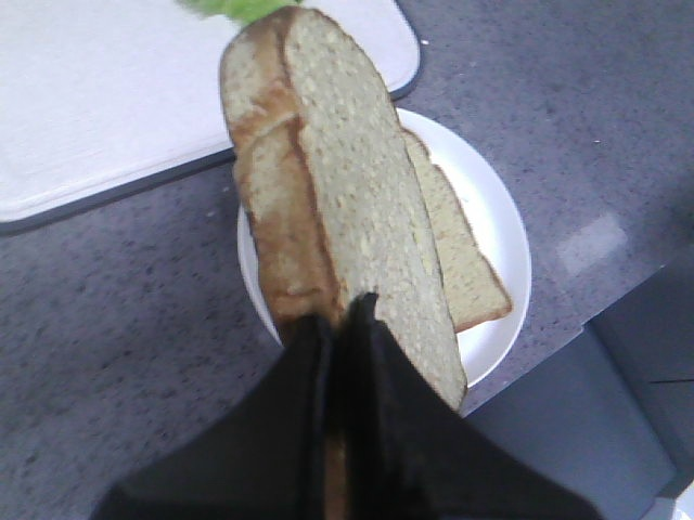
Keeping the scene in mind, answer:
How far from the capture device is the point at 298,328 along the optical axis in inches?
4.25

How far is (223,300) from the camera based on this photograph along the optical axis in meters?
0.293

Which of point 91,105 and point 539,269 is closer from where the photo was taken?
point 91,105

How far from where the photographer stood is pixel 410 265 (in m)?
0.158

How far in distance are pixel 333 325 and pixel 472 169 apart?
0.264 meters

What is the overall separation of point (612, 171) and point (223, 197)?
0.977 feet

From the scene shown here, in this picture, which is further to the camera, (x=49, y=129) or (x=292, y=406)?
(x=49, y=129)

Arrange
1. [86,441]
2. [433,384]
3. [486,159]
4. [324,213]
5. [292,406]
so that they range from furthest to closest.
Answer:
[486,159], [86,441], [433,384], [324,213], [292,406]

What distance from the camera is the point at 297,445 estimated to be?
0.214ft

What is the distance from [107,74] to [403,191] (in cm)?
21.9

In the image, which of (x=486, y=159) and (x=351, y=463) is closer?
(x=351, y=463)

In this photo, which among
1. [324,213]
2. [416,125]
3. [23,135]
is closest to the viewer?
[324,213]

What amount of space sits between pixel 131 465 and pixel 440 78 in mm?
312

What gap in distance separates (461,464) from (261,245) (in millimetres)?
64

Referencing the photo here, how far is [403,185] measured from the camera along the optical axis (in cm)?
16.9

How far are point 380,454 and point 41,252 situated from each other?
25.6 cm

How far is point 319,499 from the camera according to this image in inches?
2.60

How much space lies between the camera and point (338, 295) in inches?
4.35

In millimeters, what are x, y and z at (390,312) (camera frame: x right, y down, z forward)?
(11, 20, 136)

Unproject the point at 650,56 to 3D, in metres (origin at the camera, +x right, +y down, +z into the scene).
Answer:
(0.265, -0.157, 0.471)

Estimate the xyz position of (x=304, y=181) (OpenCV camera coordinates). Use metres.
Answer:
(-0.009, -0.011, 0.110)

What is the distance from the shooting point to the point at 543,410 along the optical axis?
1.136m

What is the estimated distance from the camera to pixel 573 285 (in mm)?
371
